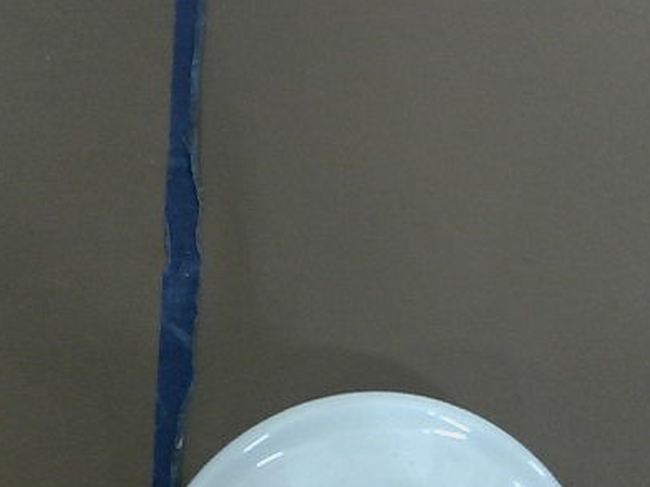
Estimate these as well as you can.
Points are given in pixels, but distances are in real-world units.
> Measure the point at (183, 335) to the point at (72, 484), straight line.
4.7 centimeters
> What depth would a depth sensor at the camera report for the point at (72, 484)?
19.4 centimeters
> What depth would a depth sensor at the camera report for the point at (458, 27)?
20.5 centimeters
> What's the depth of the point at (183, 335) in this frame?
19.7 centimeters
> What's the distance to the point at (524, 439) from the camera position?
19.9 centimeters
